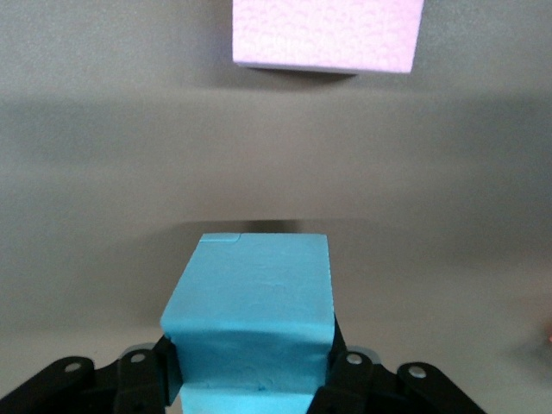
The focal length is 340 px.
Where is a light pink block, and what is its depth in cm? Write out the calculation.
Location: (346, 36)
Edges: (233, 36), (417, 36)
Span in the image = 417 − 233 = 184 px
True span ≈ 5.7 cm
Depth = focal length × true span / span in the image = 340 × 5.7 / 184 = 10.5 cm
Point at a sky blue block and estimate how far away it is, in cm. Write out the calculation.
Location: (247, 318)
Edges: (161, 323), (333, 323)
Span in the image = 333 − 161 = 172 px
True span ≈ 6.2 cm
Depth = focal length × true span / span in the image = 340 × 6.2 / 172 = 12.3 cm
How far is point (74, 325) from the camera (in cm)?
21.3
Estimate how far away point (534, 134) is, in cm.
17.7
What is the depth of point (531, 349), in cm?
23.5
